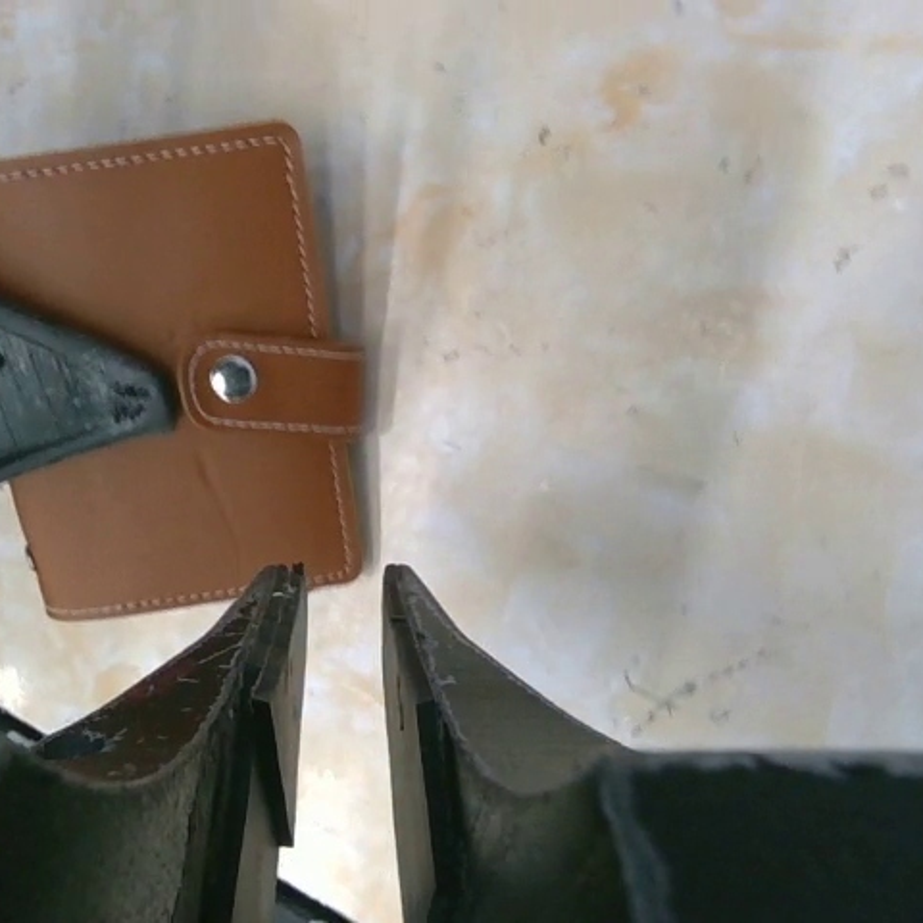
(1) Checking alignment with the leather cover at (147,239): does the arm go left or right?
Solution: Left.
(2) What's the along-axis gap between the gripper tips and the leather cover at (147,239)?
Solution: 2.6 inches.
